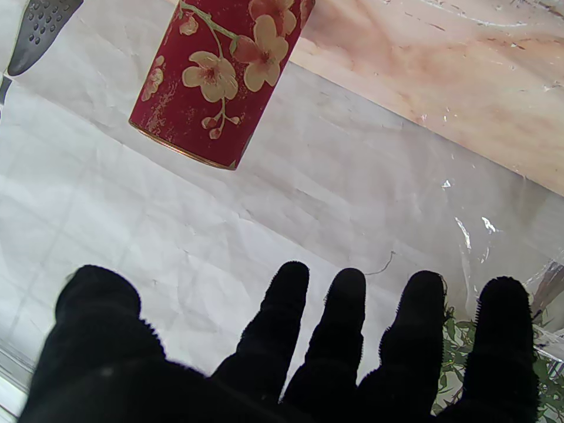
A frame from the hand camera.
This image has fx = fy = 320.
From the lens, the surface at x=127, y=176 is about 0.532 meters away.
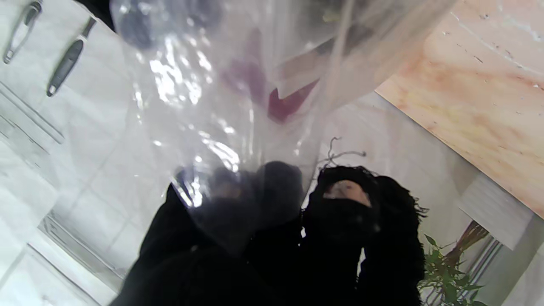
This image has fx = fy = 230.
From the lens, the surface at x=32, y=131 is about 0.493 meters away.
